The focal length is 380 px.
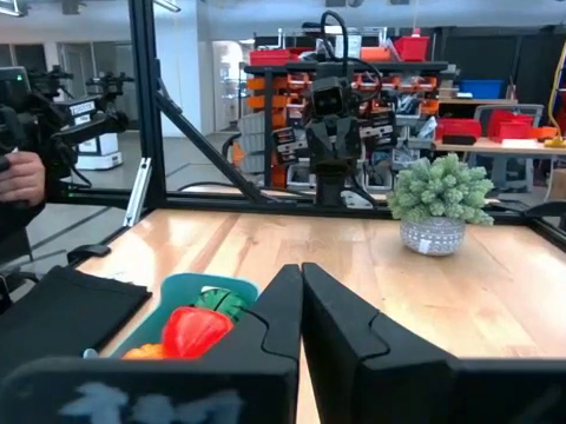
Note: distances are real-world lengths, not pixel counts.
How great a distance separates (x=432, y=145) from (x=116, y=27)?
3882 mm

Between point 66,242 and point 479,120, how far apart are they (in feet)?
9.46

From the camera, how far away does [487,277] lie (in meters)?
0.52

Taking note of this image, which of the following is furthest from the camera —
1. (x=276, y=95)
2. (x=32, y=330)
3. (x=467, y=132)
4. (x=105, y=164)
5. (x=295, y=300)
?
(x=105, y=164)

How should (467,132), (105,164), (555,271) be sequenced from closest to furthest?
1. (555,271)
2. (467,132)
3. (105,164)

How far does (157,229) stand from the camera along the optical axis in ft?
2.19

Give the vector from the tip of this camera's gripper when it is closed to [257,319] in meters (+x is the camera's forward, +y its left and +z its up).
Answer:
(-0.040, 0.009, -0.001)

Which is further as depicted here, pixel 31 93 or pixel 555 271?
pixel 31 93

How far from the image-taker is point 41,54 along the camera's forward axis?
4.24m

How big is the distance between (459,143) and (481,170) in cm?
176.8

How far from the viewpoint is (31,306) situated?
395mm

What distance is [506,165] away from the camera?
281.3cm

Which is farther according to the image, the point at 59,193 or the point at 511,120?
the point at 511,120

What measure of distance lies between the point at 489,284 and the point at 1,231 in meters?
0.75

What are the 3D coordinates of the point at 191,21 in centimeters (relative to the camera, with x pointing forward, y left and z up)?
(459.3, 112.9, 233.8)

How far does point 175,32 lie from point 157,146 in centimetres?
457.0

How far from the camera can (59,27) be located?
4.20 meters

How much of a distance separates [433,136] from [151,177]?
1.78 m

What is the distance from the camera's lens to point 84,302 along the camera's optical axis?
0.41 m

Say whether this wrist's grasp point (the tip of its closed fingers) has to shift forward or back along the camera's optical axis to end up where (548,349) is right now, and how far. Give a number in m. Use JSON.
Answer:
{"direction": "forward", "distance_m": 0.273}

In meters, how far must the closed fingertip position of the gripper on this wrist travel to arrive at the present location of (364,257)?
0.48

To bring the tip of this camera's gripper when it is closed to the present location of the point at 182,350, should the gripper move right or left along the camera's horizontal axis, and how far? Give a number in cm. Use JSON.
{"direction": "left", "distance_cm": 7.8}

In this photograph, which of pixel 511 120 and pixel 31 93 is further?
pixel 511 120

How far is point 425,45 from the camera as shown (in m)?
2.00

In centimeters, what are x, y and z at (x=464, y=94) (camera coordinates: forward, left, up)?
(356.6, -164.8, 107.5)

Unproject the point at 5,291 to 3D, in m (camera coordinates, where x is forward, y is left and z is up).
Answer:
(0.400, 0.308, -0.088)

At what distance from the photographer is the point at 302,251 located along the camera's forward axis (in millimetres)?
588
